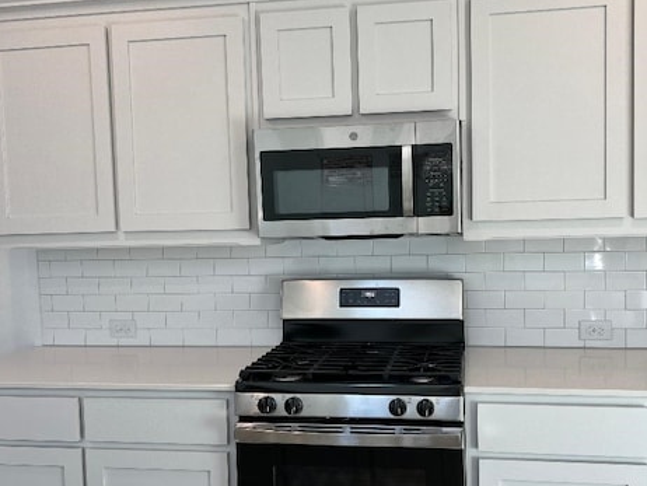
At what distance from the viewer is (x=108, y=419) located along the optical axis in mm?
2443

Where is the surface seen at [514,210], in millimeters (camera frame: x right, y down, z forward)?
(679, -115, 2347)

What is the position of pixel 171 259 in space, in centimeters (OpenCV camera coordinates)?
(-67, 8, 304)

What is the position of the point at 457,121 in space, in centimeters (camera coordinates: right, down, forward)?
(47, -43, 232)

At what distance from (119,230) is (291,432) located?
3.59 feet

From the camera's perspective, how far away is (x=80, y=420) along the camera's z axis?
247 cm

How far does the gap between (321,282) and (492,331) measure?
737 mm

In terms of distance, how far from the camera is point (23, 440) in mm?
2531

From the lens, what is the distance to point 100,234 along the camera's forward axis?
2.76 metres

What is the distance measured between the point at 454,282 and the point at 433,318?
169 mm

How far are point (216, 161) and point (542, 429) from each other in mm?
1505

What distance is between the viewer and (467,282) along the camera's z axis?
108 inches

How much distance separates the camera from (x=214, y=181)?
259cm

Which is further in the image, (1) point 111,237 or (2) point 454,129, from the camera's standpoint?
(1) point 111,237

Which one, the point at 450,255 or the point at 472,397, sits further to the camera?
the point at 450,255

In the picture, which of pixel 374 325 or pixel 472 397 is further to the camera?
pixel 374 325

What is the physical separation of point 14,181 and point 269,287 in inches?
43.3

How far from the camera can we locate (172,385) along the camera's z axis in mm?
2367

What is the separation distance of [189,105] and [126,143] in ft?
0.97

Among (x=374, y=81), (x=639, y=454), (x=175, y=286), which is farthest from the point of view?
(x=175, y=286)

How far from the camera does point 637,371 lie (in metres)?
2.23

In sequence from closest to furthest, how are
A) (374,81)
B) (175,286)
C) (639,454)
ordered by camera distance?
(639,454) → (374,81) → (175,286)

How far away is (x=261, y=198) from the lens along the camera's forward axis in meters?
2.50
